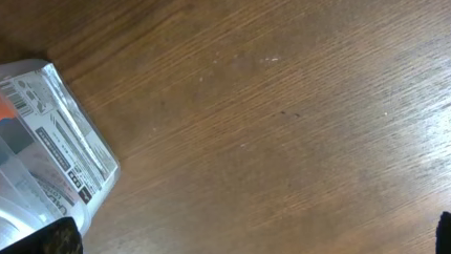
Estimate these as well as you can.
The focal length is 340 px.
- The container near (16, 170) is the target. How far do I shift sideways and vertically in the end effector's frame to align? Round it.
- 0.12 m left, then 0.03 m down.
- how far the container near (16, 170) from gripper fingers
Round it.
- 0.14 m.
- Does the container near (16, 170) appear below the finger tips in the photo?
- No.
